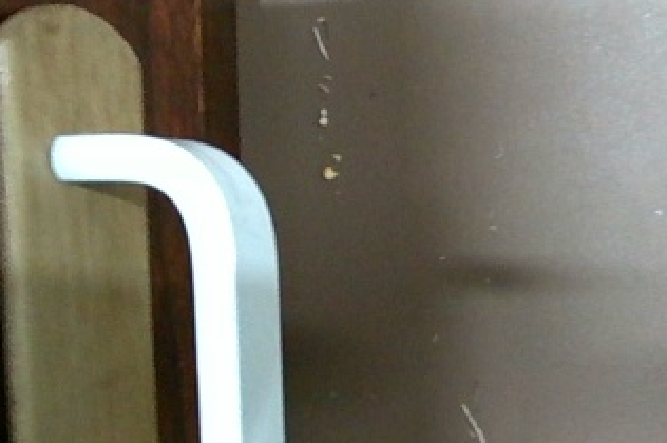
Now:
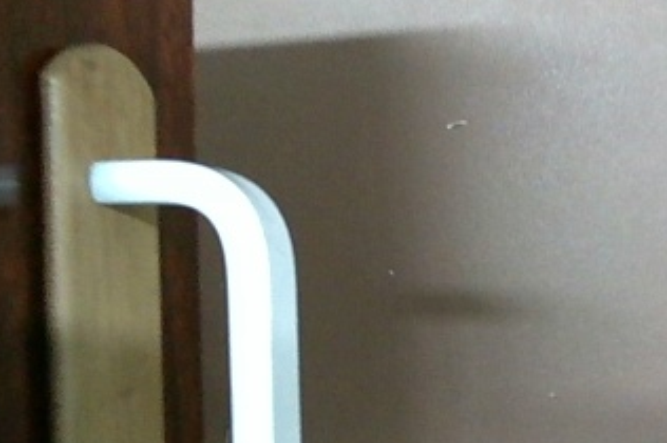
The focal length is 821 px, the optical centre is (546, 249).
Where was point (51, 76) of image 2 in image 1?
moved
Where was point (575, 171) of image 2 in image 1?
out of view
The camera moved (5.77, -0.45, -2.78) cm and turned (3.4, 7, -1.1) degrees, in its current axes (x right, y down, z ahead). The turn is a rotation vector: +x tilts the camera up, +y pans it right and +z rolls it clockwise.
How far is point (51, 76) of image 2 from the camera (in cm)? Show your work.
In image 1: it moved, so can't triangulate
Depth by eye: about 14.6 cm
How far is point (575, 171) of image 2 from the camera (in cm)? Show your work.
In image 1: out of view, so can't triangulate
Depth by eye: about 27.2 cm
